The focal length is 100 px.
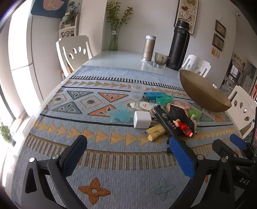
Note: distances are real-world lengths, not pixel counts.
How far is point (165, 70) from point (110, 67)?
1.103ft

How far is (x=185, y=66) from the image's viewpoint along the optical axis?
86.7 cm

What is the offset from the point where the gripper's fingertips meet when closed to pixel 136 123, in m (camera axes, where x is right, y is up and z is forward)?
(0.017, 0.004, 0.048)

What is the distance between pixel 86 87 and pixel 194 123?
29.6 centimetres

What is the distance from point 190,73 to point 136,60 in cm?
36.5

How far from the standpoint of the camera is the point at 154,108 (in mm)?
200

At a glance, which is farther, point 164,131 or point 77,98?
point 77,98

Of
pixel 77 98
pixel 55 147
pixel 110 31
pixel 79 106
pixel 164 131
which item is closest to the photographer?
pixel 55 147

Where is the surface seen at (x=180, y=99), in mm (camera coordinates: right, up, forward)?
(181, 28, 303)

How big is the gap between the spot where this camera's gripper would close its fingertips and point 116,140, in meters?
0.04

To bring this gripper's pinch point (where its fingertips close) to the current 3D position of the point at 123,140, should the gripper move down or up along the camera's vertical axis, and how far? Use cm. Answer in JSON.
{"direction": "down", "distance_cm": 2.4}

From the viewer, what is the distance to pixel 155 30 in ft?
2.45

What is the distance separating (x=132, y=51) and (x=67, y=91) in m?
0.88

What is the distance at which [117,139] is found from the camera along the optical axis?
0.542 feet

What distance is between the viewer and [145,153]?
0.15 m

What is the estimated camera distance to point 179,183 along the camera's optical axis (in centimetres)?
10.7

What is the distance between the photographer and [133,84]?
1.045ft

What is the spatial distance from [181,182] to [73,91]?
0.33 m

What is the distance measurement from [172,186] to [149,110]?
0.16 meters

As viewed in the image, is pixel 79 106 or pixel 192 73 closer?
pixel 79 106

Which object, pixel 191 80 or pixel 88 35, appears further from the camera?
pixel 88 35

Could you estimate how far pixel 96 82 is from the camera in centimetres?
30.7

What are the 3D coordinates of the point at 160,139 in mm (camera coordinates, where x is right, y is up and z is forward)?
(63, -61, 175)

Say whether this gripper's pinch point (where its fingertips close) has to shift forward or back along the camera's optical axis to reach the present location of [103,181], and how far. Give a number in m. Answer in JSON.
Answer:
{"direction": "back", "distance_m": 0.024}

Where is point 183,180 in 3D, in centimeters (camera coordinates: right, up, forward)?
(9.3, -12.2, 11.0)

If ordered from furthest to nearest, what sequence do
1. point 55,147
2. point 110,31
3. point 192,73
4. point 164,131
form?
point 110,31 → point 192,73 → point 164,131 → point 55,147

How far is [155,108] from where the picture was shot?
0.654 ft
